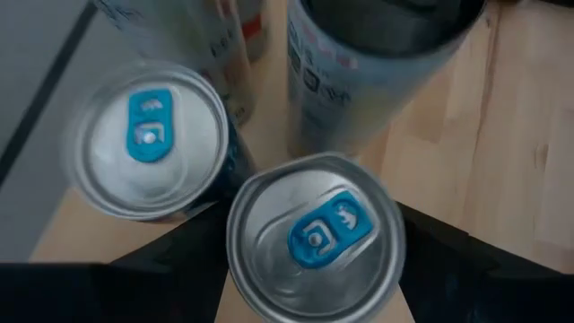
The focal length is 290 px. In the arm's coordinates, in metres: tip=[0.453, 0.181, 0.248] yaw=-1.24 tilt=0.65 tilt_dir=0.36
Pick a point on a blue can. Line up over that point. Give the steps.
Blue can: pixel (313, 238)
Where the gripper would land: (315, 215)
Gap right in the image ≈ -0.002 m
Gap up in the image ≈ -0.010 m
Image right, in the arm's axes = (cos(yaw), sin(yaw)) = (cos(-1.24), sin(-1.24)) = (0.325, -0.946)
Image up, in the arm's axes = (-sin(yaw), cos(yaw)) = (0.946, 0.325)
Move = gap right × image right + gap up × image up = -0.002 × (0.325, -0.946) + (-0.010) × (0.946, 0.325) = (-0.010, -0.001) m
Target = tip + move = (0.453, 0.181) + (-0.010, -0.001) = (0.443, 0.180) m
Length of the move = √((-0.010)² + (-0.001)²) = 0.010 m
Lined up before the move (within 0.02 m)? 0.010 < 0.02, so yes
